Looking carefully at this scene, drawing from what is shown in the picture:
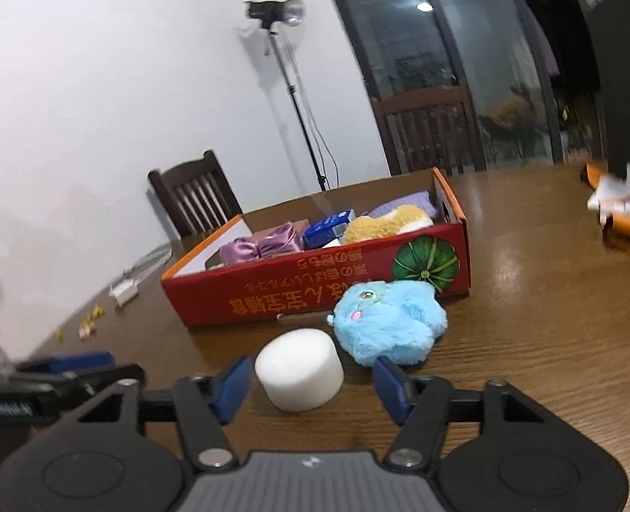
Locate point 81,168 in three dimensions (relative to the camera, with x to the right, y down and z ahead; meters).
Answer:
(-0.654, -0.265, 0.718)

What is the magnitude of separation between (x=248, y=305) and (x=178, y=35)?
1.47m

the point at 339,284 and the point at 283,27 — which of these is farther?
the point at 283,27

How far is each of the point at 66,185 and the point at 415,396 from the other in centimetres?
94.0

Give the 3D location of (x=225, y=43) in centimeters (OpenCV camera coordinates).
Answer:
(-50.1, -122.4, 151.4)

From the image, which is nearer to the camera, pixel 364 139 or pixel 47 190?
pixel 47 190

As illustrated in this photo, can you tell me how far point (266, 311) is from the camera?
0.33m

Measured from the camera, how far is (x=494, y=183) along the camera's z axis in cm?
51.7

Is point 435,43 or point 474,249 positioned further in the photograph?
point 435,43

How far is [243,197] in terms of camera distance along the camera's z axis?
59.73 inches

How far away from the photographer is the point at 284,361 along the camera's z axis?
0.21 m

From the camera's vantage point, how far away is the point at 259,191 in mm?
1668

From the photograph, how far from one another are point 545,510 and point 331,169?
81.30 inches

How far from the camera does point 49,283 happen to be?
1.956 feet

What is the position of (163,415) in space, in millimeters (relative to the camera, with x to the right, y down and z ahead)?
(-45, 46, 80)

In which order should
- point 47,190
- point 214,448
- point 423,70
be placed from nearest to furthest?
point 214,448, point 47,190, point 423,70

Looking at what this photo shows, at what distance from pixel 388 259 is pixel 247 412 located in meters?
0.17

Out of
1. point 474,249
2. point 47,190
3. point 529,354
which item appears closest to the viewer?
point 529,354

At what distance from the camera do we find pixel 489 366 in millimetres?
188

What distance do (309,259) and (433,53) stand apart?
200.0cm

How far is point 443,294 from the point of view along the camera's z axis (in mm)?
271

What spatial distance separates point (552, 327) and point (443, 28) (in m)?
2.03

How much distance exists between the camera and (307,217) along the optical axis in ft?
1.67
